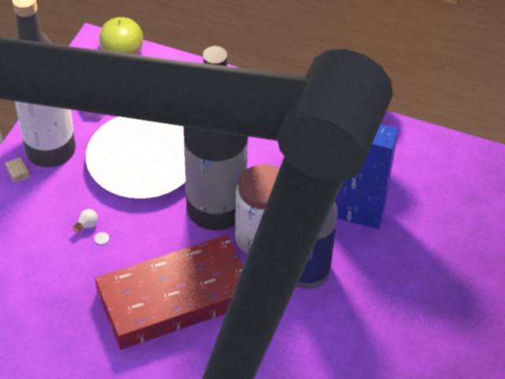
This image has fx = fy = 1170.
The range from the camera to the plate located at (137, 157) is 1.76 m.
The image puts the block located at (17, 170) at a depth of 1.72 m.
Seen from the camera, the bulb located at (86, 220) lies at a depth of 1.66 m.
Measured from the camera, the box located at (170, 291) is 1.57 m away.
